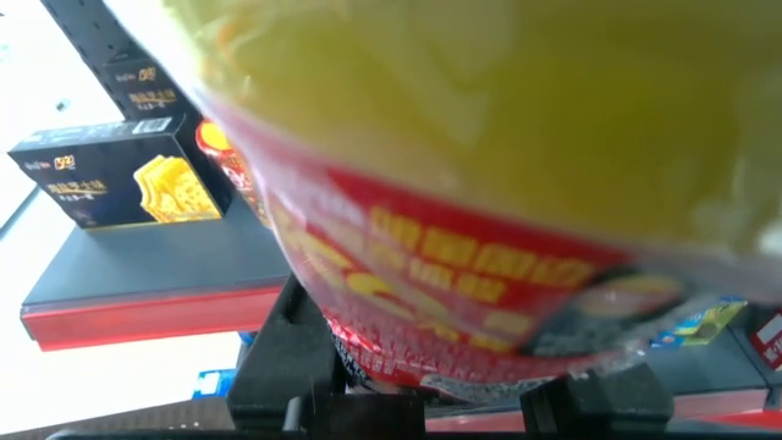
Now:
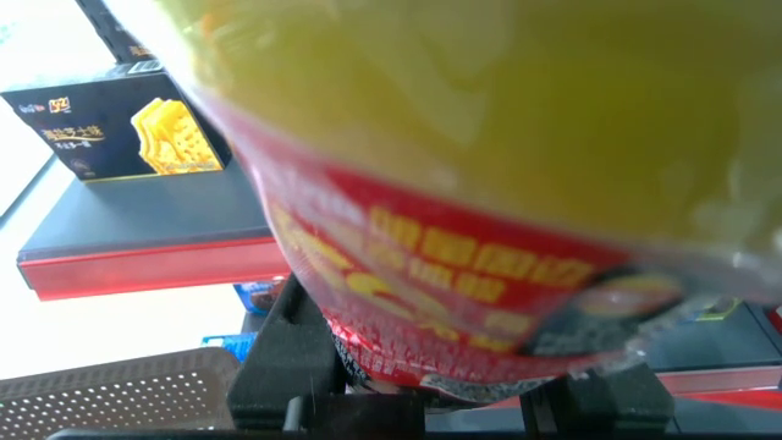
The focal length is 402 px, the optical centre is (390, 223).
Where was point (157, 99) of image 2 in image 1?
[159, 156]
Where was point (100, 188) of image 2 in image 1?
[101, 236]
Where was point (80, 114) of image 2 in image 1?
[84, 170]
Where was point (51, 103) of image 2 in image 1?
[57, 160]
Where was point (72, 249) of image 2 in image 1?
[75, 301]
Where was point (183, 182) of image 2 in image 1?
[183, 230]
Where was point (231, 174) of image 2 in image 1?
[231, 220]
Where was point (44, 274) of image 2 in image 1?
[47, 325]
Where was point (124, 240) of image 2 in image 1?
[126, 290]
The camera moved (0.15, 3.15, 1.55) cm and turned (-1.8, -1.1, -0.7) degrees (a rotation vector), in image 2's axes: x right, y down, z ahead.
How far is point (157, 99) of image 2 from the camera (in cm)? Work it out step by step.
Match in image 1: (159, 156)
Lens distortion: small
Corrected for the turn = (159, 156) rotated by (1.8, 1.1, 0.7) degrees = (169, 141)
Shift in y = 141 − 99 = 42 px
Pixels from centre = 141 − 223 = -82 px
Depth = (focal length × move down − pixels from centre × move ahead) ÷ shift = (402 × 3.15 − (-82) × 1.55) ÷ 42 = (1266.3 − (-127.1)) ÷ 42 = 1393.4 ÷ 42 = 33.2 cm
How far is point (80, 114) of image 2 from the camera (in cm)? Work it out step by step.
Match in image 1: (84, 170)
Lens distortion: small
Corrected for the turn = (84, 170) rotated by (1.8, 1.1, 0.7) degrees = (95, 154)
Shift in y = 154 − 114 = 40 px
Pixels from centre = 154 − 223 = -69 px
Depth = (focal length × move down − pixels from centre × move ahead) ÷ shift = (402 × 3.15 − (-69) × 1.55) ÷ 40 = (1266.3 − (-106.95)) ÷ 40 = 1373.25 ÷ 40 = 34.3 cm
